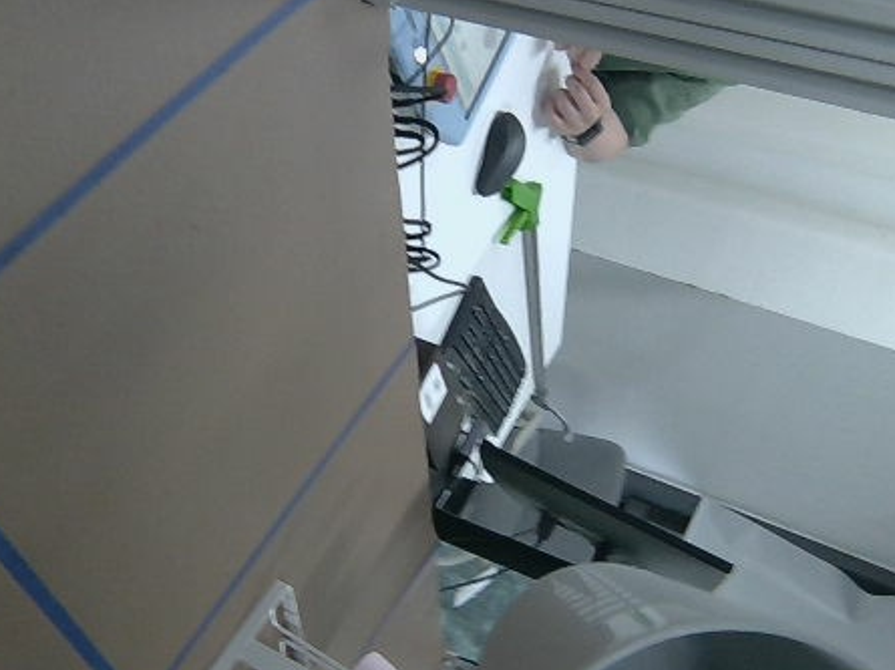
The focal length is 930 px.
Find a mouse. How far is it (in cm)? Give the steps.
Location: (505, 141)
Opposite edges: (492, 194), (513, 116)
Apparent size = √((513 - 492)² + (194 - 116)²) = 81 px
Physical size ≈ 10.6 cm
Distance from the camera = focal length · physical size / apparent size = 930 · 10.6 / 81 = 121.7 cm
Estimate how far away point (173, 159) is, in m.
0.506
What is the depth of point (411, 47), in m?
0.864
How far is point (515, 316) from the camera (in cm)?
168.0
